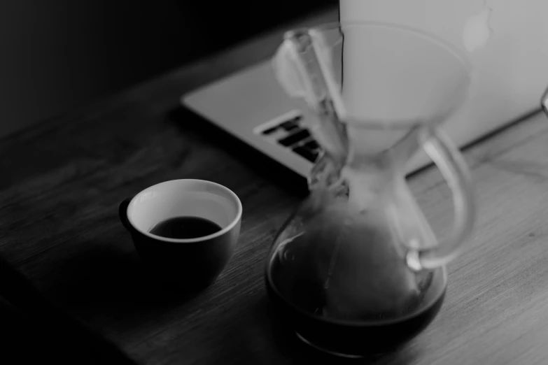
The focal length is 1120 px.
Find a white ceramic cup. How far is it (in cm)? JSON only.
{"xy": [185, 250], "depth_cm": 79.3}
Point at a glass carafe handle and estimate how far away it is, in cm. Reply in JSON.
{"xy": [460, 201], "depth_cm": 69.3}
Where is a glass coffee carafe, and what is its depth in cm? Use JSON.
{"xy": [364, 187], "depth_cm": 73.2}
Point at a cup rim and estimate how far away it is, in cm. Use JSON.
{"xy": [194, 239], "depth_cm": 79.3}
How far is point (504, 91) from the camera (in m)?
1.017
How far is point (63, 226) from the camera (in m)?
0.918
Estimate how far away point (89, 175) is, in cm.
99.5
